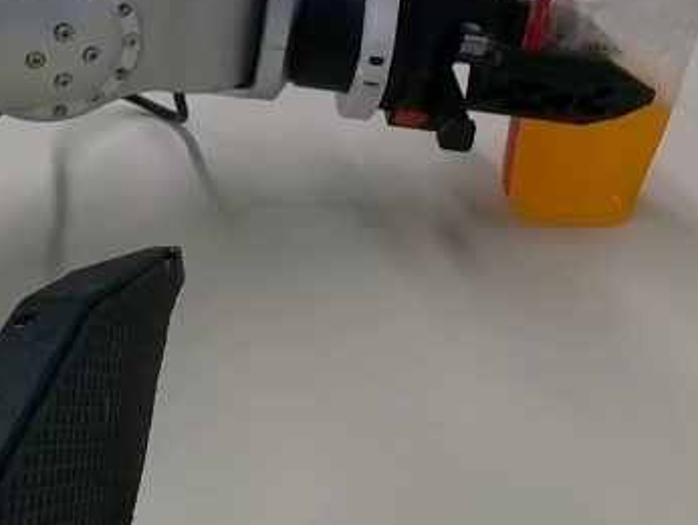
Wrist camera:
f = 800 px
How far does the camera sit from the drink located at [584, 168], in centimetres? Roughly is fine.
approximately 32 centimetres
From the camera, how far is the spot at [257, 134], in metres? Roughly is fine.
approximately 0.37 metres
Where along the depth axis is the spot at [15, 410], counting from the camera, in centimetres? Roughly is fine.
approximately 6 centimetres
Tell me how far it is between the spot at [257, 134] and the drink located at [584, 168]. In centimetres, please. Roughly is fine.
approximately 15 centimetres
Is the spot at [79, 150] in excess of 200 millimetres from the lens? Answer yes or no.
yes
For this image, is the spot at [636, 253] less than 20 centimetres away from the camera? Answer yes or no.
no
